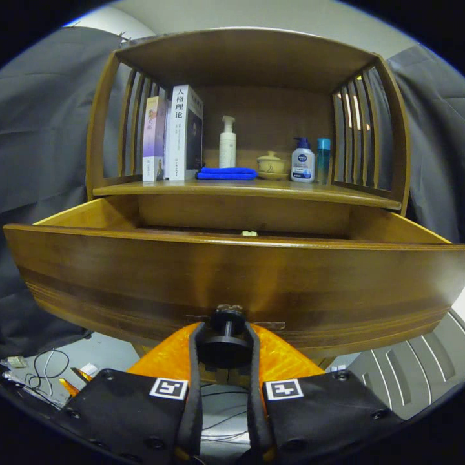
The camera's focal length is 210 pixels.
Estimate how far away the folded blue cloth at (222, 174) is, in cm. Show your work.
Real size ≈ 13.4 cm
Opposite edges: (197, 174), (257, 174)
Size in the image = 257 − 197 = 60 px
Depth = focal length × real size / size in the image = 210 × 13.4 / 60 = 46.9 cm
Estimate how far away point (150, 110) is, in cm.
35.6
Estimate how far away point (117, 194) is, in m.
0.31
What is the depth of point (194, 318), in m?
0.14
